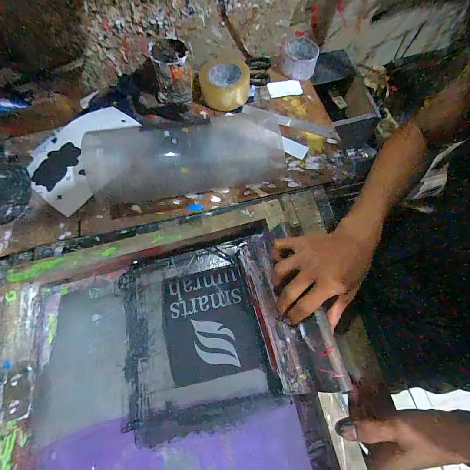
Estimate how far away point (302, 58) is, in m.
0.595
